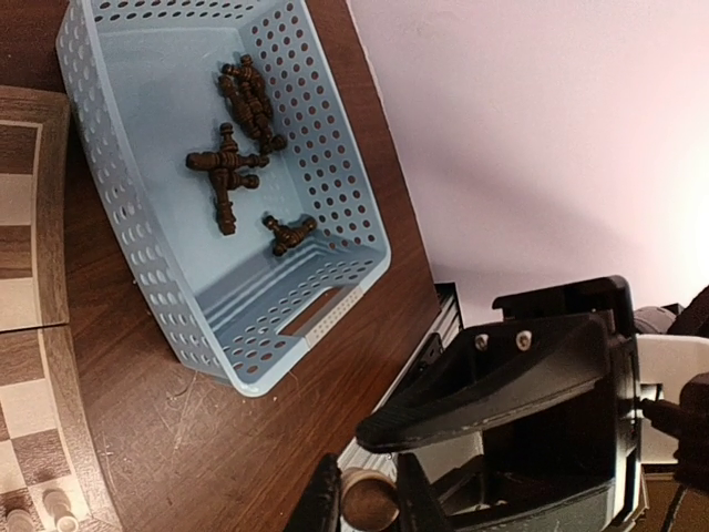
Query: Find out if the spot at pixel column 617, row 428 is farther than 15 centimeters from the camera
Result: Nope
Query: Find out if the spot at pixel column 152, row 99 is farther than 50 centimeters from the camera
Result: Nope
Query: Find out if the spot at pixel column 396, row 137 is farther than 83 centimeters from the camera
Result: Nope
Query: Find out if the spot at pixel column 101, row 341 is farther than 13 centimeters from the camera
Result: Yep
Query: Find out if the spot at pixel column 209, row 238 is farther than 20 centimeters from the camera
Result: Yep
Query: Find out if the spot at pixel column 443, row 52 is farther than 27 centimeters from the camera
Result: Yep
